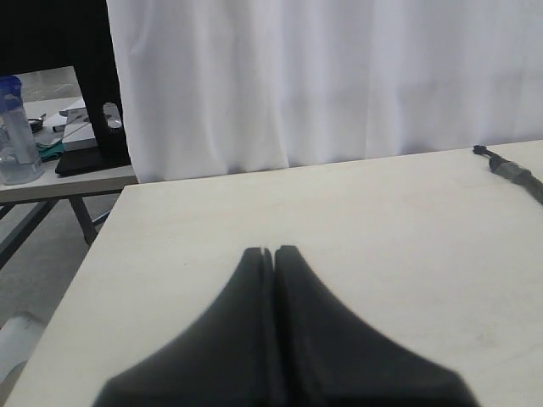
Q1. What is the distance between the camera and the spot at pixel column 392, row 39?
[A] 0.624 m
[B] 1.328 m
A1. A

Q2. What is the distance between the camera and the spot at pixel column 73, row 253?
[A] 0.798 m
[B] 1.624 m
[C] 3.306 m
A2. B

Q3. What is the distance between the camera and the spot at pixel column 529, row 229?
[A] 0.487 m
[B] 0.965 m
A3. A

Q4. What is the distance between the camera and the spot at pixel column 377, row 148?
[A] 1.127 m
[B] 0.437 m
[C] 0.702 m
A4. C

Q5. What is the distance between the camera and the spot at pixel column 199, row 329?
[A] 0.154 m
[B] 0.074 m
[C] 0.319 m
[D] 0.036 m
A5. B

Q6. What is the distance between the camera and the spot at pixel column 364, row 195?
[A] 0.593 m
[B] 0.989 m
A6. A

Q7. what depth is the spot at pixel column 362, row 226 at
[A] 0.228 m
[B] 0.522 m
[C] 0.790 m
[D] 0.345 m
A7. B

